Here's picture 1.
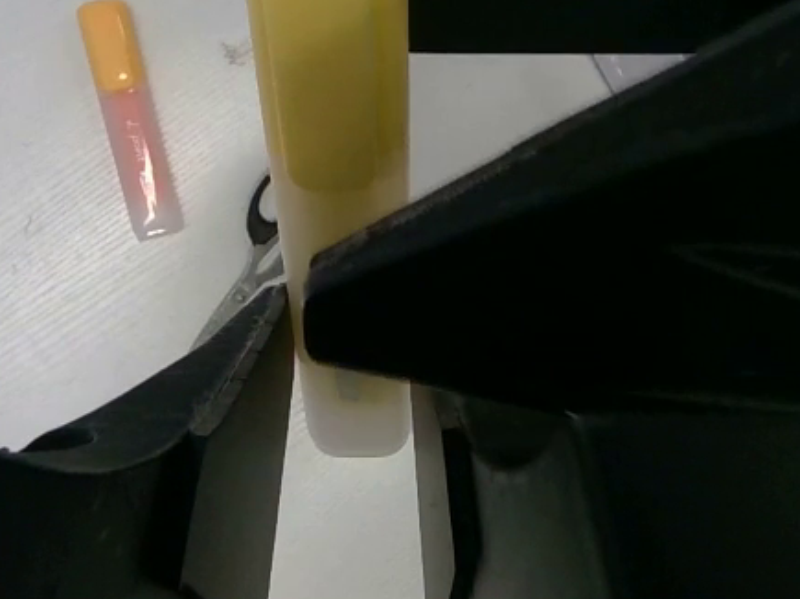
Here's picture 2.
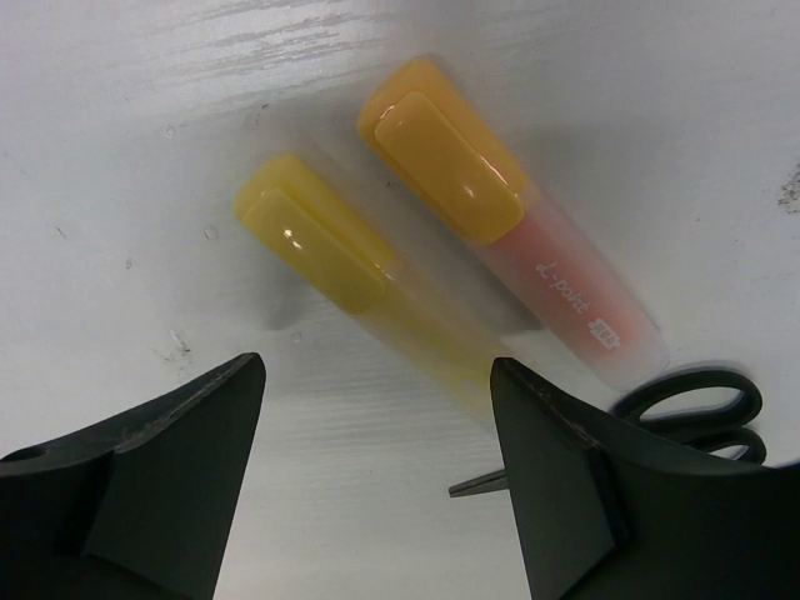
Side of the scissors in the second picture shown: right.
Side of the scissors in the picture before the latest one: left.
